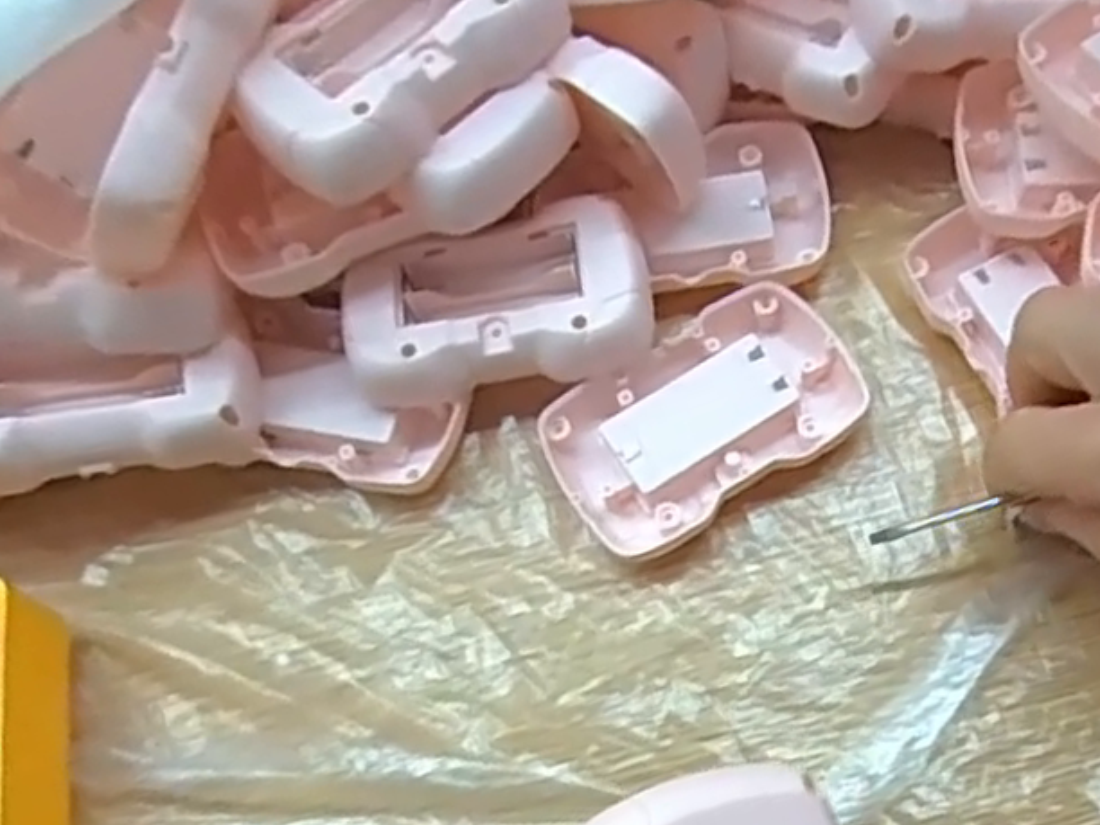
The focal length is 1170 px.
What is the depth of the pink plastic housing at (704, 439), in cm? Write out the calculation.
Endpoints: (569, 502), (836, 334)
True span ≈ 9.1 cm
Span in the image = √((836 − 569)² + (502 − 334)²) = 315 px
Depth = focal length × true span ÷ span in the image = 1170 × 9.1 ÷ 315 = 33.8 cm
